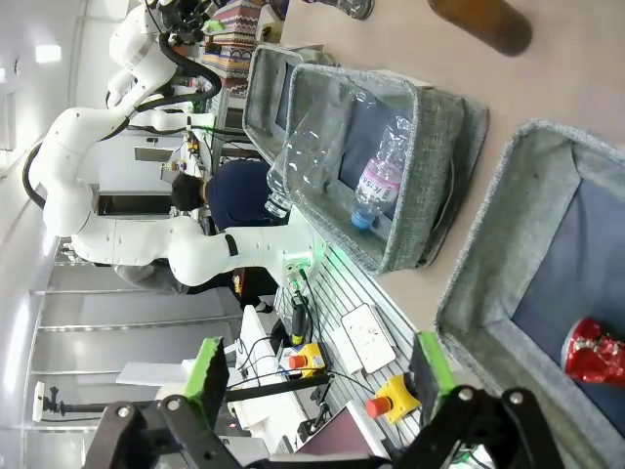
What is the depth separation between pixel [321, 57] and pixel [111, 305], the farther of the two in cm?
279.5 centimetres.

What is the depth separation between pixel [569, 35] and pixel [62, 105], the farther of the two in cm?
328.7 centimetres.

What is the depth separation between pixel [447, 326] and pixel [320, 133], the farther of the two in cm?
24.8 centimetres.

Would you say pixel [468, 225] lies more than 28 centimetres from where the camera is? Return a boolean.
True

